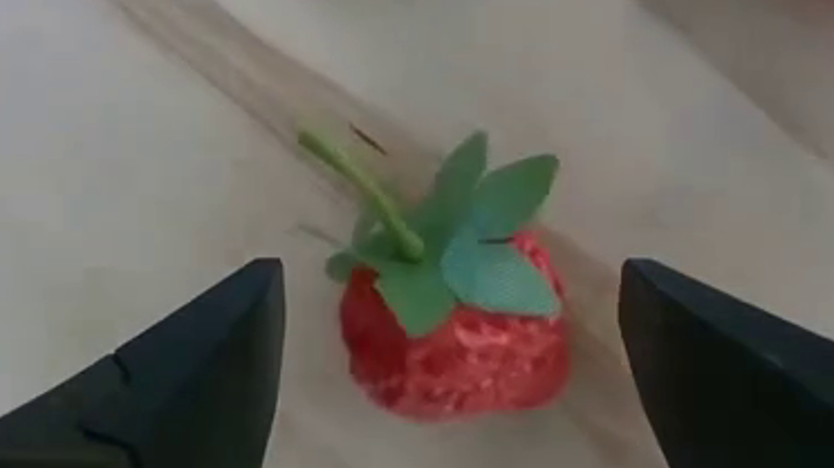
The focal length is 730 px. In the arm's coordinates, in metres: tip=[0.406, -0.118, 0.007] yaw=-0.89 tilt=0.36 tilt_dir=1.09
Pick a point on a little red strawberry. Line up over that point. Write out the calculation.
Little red strawberry: pixel (453, 314)
Going straight down, the gripper lands at: (472, 287)
Error right in the picture ≈ -0.001 m
Error up in the picture ≈ 0.000 m
Picture right, in the arm's axes = (cos(yaw), sin(yaw)) = (cos(-0.89), sin(-0.89)) = (0.629, -0.777)
Picture up, in the arm's axes = (-sin(yaw), cos(yaw)) = (0.777, 0.629)
Move = error right · picture right + error up · picture up = -0.001 · (0.629, -0.777) + 0.000 · (0.777, 0.629) = (-0.001, 0.001) m
Goal = tip + move = (0.406, -0.118) + (-0.001, 0.001) = (0.405, -0.117) m
Distance to move = √((-0.001)² + 0.001²) = 0.001 m
Lined up to begin with (within 0.02 m)? 0.001 < 0.02, so yes
